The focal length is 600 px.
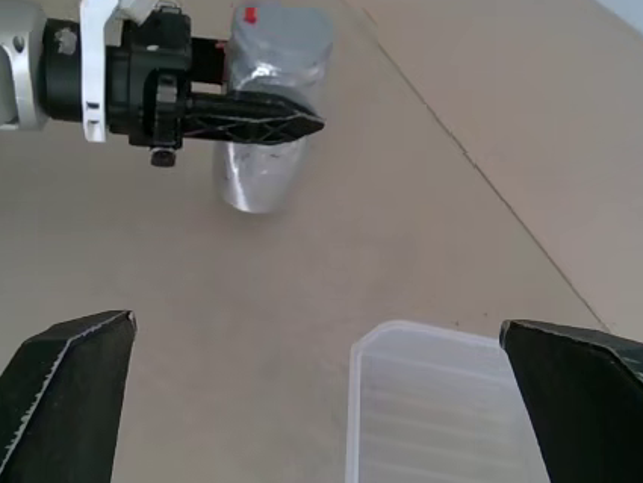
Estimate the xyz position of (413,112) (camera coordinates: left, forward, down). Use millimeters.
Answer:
(-78, 521, -109)

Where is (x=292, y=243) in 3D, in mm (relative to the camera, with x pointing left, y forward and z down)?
(18, 367, 1)

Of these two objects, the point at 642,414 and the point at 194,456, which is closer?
the point at 642,414

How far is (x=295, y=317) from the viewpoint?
0.326 meters

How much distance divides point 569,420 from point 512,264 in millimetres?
335

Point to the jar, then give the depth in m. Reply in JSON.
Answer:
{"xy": [268, 161], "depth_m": 0.332}

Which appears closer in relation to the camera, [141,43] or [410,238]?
[141,43]

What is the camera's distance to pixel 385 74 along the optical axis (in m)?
0.562

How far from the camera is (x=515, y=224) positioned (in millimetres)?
439

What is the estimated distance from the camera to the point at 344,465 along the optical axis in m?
0.270

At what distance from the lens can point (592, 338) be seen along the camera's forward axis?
3.32 inches

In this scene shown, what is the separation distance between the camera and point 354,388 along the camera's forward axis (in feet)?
0.956

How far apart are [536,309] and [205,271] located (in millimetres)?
205

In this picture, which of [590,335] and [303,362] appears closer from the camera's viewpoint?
[590,335]

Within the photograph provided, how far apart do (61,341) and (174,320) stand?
23.8cm

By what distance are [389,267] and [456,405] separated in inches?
3.95

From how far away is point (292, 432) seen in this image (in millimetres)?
276

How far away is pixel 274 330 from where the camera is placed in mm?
316
